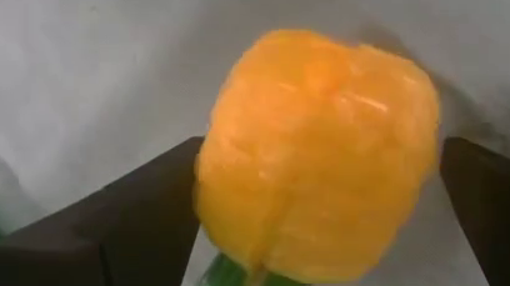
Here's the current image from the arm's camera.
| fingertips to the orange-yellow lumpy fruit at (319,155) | 3.6 cm |
